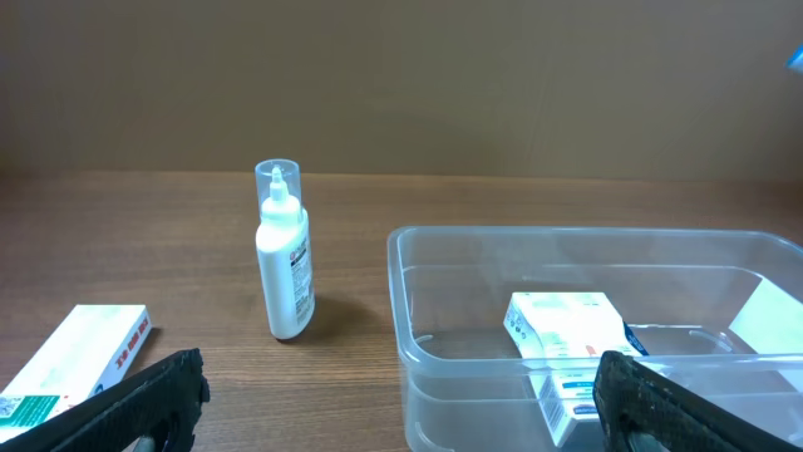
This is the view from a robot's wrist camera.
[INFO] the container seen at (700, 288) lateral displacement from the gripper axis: Right 25 cm.
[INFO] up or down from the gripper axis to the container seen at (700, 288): Down.
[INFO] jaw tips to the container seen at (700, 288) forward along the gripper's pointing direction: 21 cm.
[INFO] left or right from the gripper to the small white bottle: Left.
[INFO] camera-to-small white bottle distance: 29 cm.
